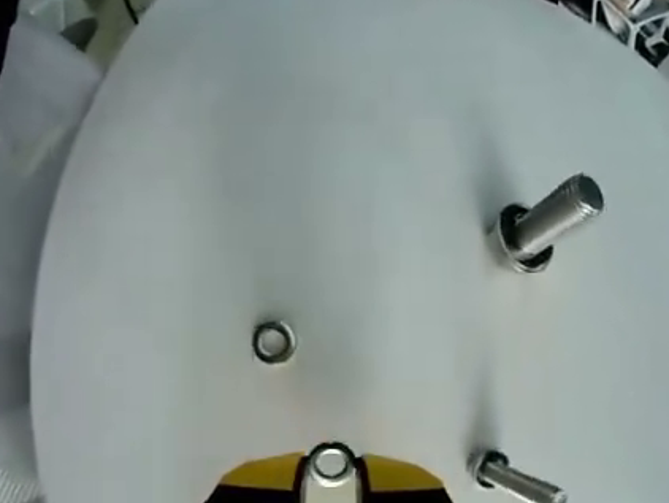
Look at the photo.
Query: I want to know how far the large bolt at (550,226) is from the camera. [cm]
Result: 12.6cm
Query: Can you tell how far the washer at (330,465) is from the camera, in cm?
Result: 11.1cm
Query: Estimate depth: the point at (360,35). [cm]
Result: 23.0cm
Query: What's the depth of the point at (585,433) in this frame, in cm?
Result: 13.4cm
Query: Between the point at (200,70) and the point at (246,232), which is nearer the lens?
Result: the point at (246,232)
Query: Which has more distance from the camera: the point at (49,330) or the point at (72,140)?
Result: the point at (72,140)
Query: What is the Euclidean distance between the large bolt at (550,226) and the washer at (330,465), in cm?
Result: 13.7cm
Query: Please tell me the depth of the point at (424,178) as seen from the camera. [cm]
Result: 18.0cm
